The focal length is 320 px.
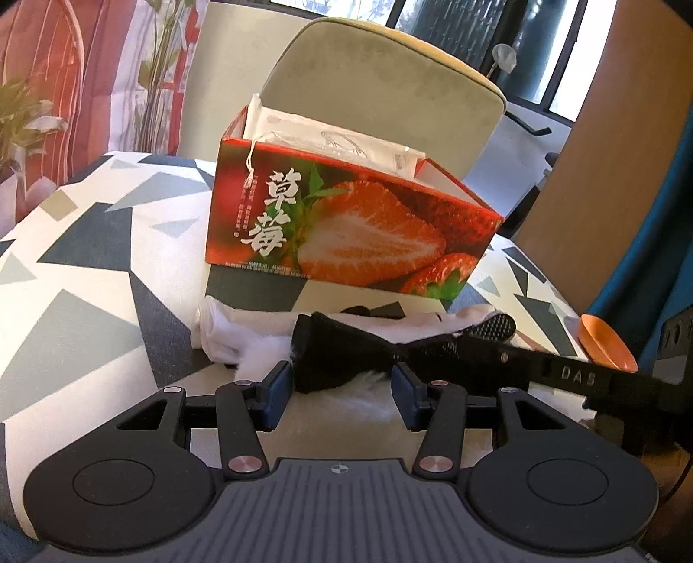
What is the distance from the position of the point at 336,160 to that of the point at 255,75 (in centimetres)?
149.6

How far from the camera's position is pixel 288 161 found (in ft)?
0.832

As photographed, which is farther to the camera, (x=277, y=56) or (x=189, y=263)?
(x=277, y=56)

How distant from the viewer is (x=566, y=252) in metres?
0.647

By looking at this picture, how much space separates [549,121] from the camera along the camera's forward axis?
1185 mm

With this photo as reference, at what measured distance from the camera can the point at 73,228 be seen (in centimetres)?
27.0

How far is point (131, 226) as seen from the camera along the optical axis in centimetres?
30.9

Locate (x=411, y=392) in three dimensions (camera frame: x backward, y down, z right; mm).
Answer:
(-107, 35, 24)

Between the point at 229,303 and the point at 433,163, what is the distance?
39.1 centimetres

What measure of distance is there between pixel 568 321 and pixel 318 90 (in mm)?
611

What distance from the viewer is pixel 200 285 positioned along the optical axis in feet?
0.916

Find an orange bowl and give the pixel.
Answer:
(606, 342)

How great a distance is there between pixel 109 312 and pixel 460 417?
0.260 meters

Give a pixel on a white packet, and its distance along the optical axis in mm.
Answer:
(328,138), 427 mm

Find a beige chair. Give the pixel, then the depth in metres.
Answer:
(381, 87), 0.447 metres

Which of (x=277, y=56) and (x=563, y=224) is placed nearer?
(x=563, y=224)

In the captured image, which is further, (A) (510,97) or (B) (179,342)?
(A) (510,97)

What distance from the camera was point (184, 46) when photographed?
56.5cm

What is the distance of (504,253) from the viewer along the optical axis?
65.4 centimetres

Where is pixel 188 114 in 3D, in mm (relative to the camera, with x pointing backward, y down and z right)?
(-1350, -915, -784)

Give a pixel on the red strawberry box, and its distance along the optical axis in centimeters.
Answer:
(346,225), 30.5 centimeters

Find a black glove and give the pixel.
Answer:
(342, 354)
